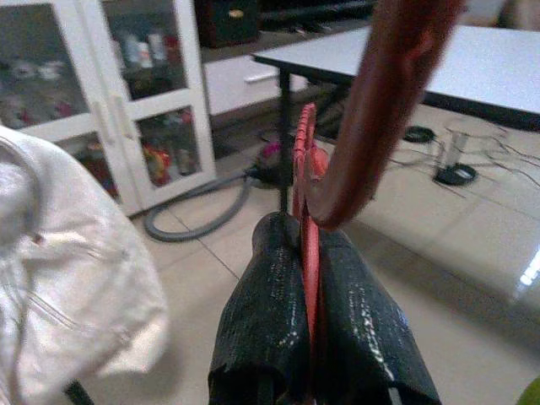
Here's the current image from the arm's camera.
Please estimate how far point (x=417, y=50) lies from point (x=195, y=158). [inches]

It comes to 53.0 in.

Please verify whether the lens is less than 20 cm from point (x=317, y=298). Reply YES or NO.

YES

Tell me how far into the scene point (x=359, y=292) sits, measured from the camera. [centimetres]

6.3 cm.

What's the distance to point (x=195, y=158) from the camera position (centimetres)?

It's about 134.8 cm away.

